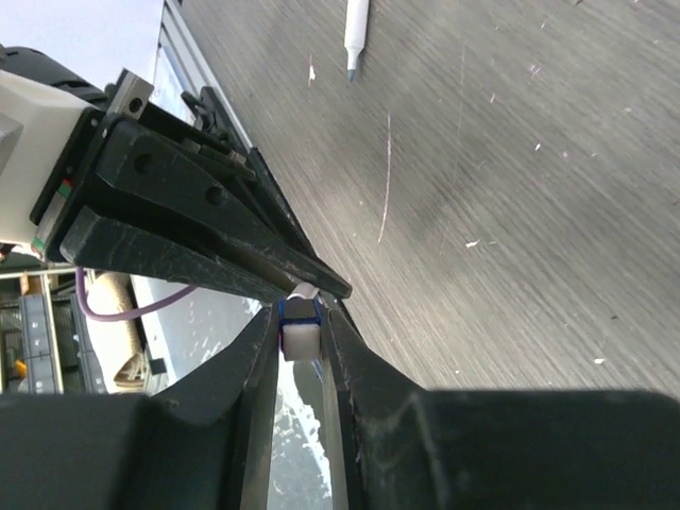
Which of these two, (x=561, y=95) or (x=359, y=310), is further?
(x=359, y=310)

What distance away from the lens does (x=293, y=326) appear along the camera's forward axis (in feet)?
0.44

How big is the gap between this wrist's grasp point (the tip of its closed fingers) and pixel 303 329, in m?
0.01

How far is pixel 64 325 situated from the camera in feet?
12.65

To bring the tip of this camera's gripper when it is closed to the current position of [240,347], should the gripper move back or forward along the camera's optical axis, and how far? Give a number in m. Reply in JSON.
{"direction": "back", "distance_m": 0.046}

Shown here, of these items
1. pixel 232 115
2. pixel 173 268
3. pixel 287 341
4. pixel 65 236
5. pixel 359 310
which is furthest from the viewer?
pixel 232 115

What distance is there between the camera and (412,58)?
264mm

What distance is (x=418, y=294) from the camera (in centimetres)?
27.6

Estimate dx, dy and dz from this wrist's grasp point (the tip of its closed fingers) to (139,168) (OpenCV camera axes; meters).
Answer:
(-0.059, -0.051, 0.013)

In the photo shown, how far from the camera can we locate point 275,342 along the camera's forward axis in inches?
4.76

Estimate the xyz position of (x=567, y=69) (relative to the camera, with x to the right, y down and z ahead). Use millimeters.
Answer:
(94, -76, 196)

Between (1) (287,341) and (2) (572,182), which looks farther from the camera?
(2) (572,182)

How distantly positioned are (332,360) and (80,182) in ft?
0.39

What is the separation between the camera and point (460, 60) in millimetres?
238

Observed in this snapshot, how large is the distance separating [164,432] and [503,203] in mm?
210

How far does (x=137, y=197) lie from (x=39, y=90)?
4.8cm

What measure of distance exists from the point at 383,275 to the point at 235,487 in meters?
0.24

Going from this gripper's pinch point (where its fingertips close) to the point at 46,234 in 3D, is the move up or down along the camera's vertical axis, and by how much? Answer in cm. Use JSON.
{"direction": "up", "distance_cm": 2.8}

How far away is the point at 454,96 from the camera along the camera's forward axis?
0.24 m

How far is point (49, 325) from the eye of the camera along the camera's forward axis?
3734 millimetres

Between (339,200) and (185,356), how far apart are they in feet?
1.50

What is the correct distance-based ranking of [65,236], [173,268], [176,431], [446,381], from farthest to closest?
[446,381], [173,268], [65,236], [176,431]

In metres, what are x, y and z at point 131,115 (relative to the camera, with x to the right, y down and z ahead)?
(-0.078, -0.052, 0.167)

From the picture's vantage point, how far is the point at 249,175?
0.23 m

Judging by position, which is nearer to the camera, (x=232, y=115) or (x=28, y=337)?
(x=232, y=115)

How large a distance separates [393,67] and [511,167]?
0.336 ft

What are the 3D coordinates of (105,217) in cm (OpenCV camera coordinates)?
(-8.4, -1.3, 15.9)
